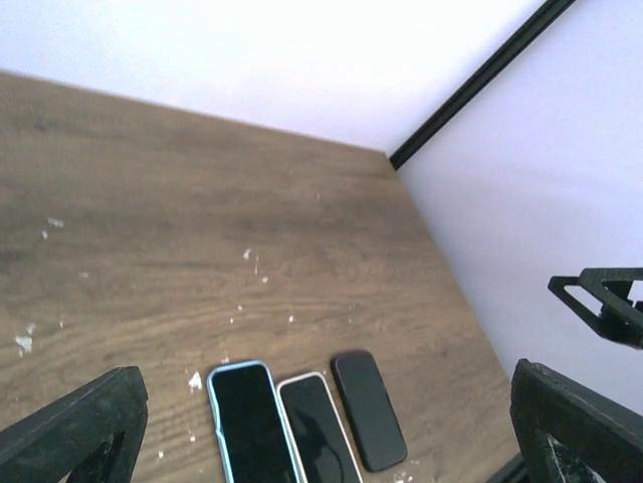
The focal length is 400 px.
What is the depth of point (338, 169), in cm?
83.5
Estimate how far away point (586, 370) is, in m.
0.728
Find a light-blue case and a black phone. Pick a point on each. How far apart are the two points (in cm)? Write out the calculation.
Light-blue case: at (219, 369), depth ≈ 44.1 cm
Black phone: at (255, 445), depth ≈ 41.8 cm
Gap across the image ≈ 8.6 cm
Depth gap = 44.1 − 41.8 = 2.3 cm
Distance = √(gap across the image² + depth gap²) = √(8.6² + 2.3²) = 8.9 cm
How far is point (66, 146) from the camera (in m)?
0.495
